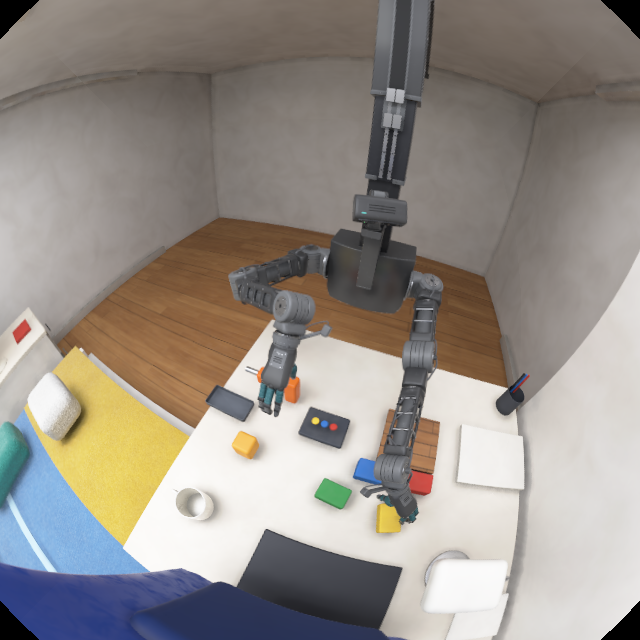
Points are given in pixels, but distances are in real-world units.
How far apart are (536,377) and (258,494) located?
84.37 inches

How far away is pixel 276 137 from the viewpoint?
10.010 feet

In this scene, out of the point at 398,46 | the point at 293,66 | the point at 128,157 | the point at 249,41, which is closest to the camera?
the point at 398,46

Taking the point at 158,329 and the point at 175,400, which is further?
the point at 158,329

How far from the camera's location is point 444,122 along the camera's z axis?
7.279 feet

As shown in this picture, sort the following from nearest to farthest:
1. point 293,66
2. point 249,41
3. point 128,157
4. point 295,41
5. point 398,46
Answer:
point 398,46, point 249,41, point 295,41, point 128,157, point 293,66

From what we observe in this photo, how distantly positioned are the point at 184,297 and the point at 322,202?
2362 mm

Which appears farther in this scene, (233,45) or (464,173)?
(464,173)

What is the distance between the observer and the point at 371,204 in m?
0.638

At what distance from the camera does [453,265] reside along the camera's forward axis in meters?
3.420

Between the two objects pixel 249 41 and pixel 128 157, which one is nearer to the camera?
pixel 249 41

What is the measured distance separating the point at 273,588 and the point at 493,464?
88.4 centimetres

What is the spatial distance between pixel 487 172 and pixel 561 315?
6.992 ft

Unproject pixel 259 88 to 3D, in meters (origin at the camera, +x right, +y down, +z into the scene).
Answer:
(-0.874, -3.343, 2.561)

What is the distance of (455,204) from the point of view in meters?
2.858

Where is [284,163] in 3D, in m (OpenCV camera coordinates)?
(-0.528, -2.326, 3.301)

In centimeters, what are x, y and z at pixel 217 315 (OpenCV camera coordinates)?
(-99.9, -4.4, 236.4)

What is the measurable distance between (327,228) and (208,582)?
403.4 cm

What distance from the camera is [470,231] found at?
9.839ft

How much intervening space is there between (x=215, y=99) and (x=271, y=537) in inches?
195.89

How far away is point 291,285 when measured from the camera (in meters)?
2.780

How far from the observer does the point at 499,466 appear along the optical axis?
0.714 metres

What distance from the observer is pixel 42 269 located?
1.519 metres
